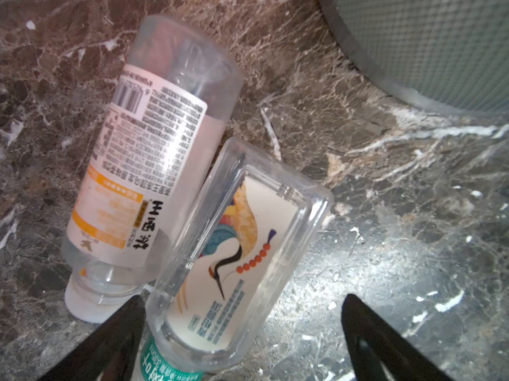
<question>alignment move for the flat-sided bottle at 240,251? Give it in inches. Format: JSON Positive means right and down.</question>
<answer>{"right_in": 0.0, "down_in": -0.8}</answer>
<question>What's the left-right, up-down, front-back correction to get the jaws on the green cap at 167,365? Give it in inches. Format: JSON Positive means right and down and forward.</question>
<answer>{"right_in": -1.5, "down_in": 1.7, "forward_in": 0.0}</answer>
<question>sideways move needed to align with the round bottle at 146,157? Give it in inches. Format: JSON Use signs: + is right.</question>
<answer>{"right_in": -1.6}</answer>
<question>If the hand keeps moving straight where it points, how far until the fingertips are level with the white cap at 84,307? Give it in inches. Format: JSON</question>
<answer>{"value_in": 0.5}</answer>
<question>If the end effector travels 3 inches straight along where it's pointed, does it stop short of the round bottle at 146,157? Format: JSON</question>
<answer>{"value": false}</answer>
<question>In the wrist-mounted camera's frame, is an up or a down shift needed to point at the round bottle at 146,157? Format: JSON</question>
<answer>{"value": "up"}</answer>
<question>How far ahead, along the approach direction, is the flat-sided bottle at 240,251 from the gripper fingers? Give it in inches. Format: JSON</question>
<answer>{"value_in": 0.4}</answer>
